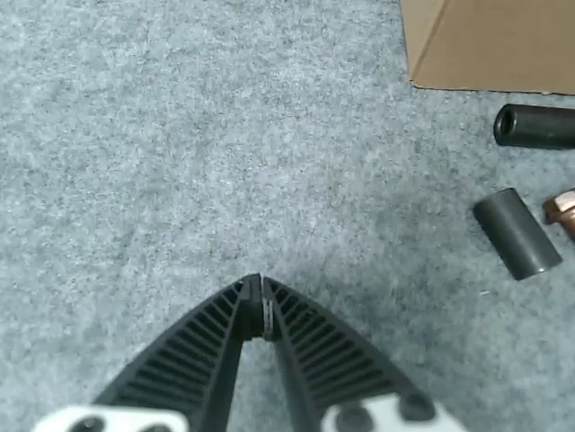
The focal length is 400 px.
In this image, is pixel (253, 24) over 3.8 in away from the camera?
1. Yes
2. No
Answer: 1
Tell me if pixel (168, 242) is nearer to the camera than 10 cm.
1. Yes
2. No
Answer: 2
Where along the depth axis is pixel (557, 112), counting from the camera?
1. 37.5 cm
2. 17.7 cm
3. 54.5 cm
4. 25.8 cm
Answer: 2
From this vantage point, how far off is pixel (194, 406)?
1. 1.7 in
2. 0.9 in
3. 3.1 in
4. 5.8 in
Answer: 3
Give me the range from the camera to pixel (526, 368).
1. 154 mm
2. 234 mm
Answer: 1
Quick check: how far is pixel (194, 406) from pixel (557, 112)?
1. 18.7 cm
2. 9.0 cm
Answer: 1
